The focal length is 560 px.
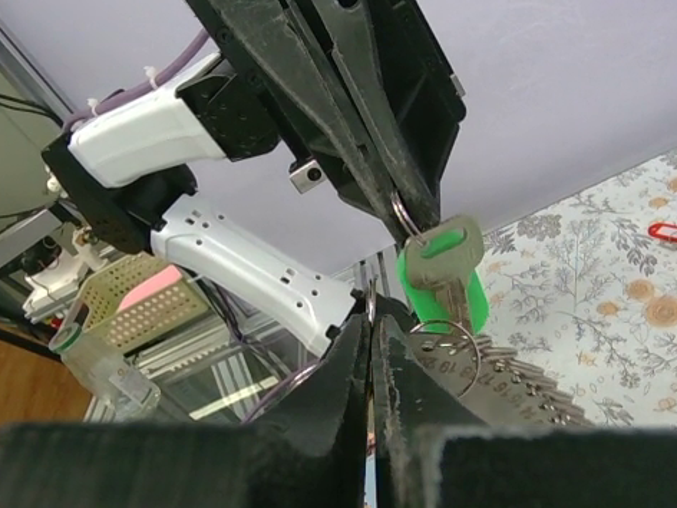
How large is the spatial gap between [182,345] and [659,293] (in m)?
0.722

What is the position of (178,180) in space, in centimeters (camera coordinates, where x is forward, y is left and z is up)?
(53.6, 14.9, 6.9)

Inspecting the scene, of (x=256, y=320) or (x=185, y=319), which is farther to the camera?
(x=185, y=319)

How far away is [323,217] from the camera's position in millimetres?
832

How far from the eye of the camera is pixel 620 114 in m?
0.749

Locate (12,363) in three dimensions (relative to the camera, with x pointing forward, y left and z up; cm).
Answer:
(217.8, 122.4, -41.3)

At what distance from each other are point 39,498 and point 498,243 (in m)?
0.742

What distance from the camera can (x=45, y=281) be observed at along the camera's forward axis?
1361 millimetres

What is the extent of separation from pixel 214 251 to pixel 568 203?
0.470 metres

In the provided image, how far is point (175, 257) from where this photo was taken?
20.88 inches

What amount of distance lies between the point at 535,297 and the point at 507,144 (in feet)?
0.810

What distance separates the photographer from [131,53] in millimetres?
684

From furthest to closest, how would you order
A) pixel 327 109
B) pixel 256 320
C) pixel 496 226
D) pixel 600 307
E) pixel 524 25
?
pixel 256 320 > pixel 496 226 > pixel 524 25 > pixel 600 307 > pixel 327 109

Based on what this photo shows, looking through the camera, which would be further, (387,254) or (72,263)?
(72,263)

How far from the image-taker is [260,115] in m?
0.325

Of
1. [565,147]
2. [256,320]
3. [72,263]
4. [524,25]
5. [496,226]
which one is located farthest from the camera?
[72,263]

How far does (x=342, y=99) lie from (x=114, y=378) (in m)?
0.737

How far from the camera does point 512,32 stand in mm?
687

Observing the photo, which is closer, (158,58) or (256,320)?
(158,58)

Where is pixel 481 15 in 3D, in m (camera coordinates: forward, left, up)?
(0.675, -0.175, 0.293)

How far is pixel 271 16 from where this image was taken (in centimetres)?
18.5

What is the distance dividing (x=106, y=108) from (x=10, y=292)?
4.913 ft

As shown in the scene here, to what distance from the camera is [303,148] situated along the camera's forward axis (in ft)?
0.768
